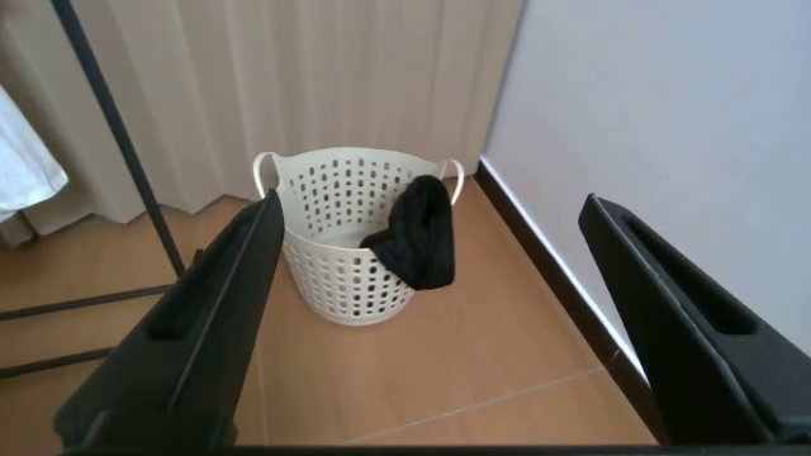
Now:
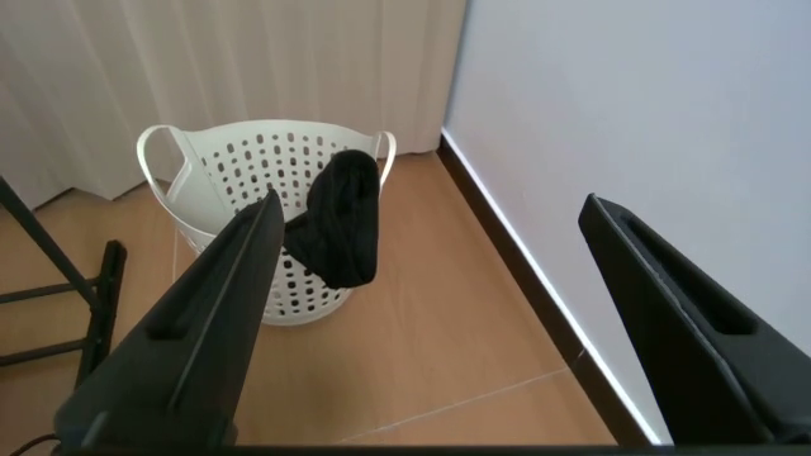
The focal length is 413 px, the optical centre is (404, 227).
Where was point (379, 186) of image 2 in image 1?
[451, 206]
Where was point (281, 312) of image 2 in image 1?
[356, 312]
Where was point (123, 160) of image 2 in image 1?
[207, 179]
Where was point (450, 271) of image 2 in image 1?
[493, 281]
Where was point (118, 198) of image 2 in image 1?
[198, 212]
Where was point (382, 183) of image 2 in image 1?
[453, 203]
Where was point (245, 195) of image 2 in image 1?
[317, 212]
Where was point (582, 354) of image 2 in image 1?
[617, 353]
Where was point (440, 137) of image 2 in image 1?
[478, 163]
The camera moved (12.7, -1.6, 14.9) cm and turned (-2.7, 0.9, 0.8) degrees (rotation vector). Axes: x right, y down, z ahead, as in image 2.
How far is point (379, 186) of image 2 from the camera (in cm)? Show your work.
Match in image 1: (451, 206)
Lens distortion: small
Corrected for the turn = (451, 206) rotated by (2.7, -0.9, -0.8) degrees = (444, 186)
Disparity in x = 444 − 379 = 65 px
Pixels from centre = 444 − 404 = 40 px
Depth = (focal length × move right − pixels from centre × move ahead) / disparity = (413 × 12.7 − 40 × 14.9) / 65 = (5245.1 − 596) / 65 = 4649.1 / 65 = 71.5 cm
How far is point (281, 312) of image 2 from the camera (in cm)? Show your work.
Match in image 1: (356, 312)
Lens distortion: small
Corrected for the turn = (356, 312) rotated by (2.7, -0.9, -0.8) degrees = (351, 293)
Disparity in x = 351 − 281 = 70 px
Pixels from centre = 351 − 404 = -53 px
Depth = (focal length × move right − pixels from centre × move ahead) / disparity = (413 × 12.7 − (-53) × 14.9) / 70 = (5245.1 − (-789.7)) / 70 = 6034.8 / 70 = 86.2 cm
